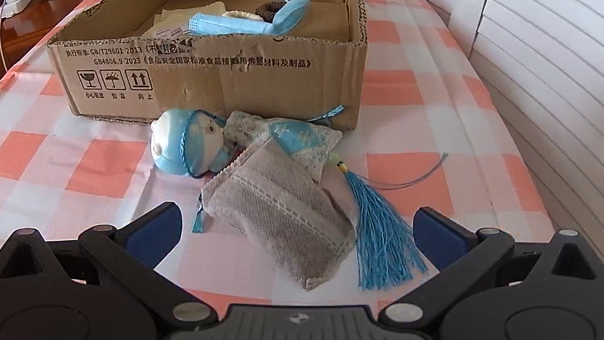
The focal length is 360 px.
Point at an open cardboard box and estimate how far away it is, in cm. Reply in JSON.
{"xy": [224, 78], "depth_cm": 24.4}
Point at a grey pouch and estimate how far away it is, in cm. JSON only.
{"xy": [282, 218], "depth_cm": 19.2}
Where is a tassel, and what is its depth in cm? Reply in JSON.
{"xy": [379, 238], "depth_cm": 20.0}
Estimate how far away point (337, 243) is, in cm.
19.5
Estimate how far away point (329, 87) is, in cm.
24.2
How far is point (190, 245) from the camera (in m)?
0.200
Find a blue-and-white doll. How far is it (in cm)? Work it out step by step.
Pixel: (190, 143)
Edge pixels: (188, 176), (193, 110)
Size in the image = √((193 − 188)² + (176 − 110)²) = 66 px
Physical size ≈ 4.2 cm
Depth = focal length × physical size / size in the image = 360 × 4.2 / 66 = 22.9 cm
